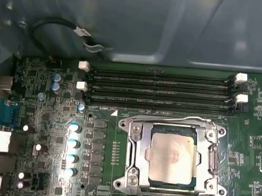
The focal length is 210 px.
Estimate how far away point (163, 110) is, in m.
0.202
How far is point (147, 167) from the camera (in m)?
0.185
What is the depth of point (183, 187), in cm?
18.5
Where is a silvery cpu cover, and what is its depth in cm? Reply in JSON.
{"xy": [136, 154], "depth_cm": 18.9}
